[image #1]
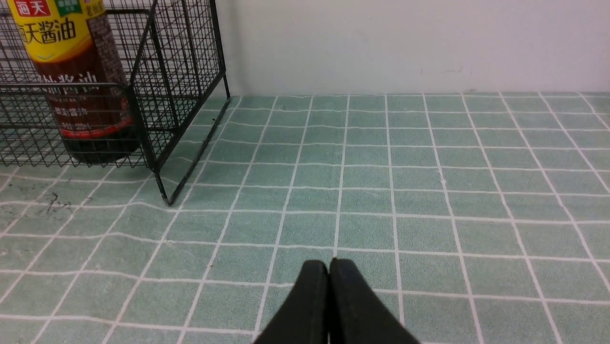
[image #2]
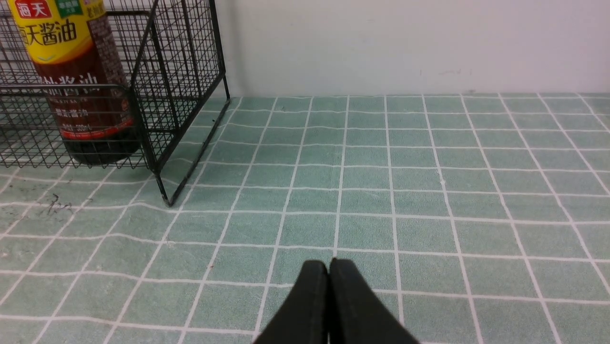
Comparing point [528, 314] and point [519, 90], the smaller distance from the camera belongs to point [528, 314].
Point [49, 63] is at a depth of 33 centimetres.
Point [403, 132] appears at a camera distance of 50 centimetres.
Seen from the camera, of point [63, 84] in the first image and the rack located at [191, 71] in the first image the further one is the rack located at [191, 71] in the first image.
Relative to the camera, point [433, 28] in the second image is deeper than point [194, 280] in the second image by 20 centimetres.
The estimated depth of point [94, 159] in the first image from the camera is 39 centimetres.
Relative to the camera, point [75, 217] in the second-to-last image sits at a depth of 40 centimetres.
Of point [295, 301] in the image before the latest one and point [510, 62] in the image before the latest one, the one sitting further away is point [510, 62] in the image before the latest one.
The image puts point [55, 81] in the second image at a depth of 34 centimetres.
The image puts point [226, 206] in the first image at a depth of 40 centimetres.
